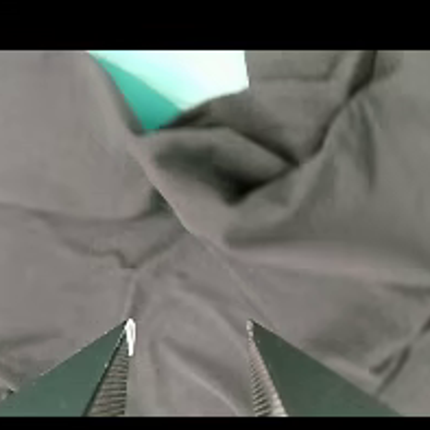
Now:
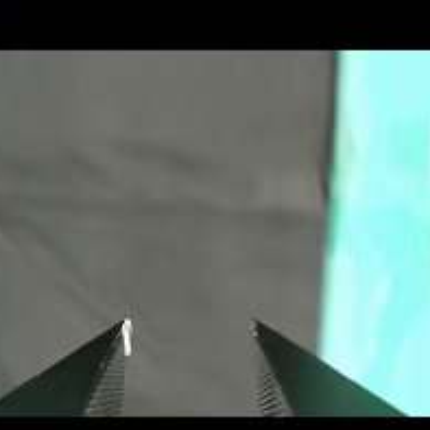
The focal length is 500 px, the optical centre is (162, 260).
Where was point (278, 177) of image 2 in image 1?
out of view
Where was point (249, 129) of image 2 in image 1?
out of view
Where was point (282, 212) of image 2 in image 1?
out of view
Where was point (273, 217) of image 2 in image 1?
out of view
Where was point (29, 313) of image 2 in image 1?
[154, 390]
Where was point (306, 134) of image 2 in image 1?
out of view
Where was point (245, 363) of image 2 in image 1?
out of view
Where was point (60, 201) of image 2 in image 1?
[220, 300]
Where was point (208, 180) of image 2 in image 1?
[382, 328]
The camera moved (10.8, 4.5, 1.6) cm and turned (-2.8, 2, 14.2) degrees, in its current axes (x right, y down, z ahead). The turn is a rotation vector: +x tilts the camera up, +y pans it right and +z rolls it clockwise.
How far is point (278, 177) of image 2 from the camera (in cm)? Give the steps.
In image 1: out of view, so can't triangulate
Estimated depth ≈ 30.4 cm
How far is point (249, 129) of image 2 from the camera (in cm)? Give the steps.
In image 1: out of view, so can't triangulate
Estimated depth ≈ 30.3 cm
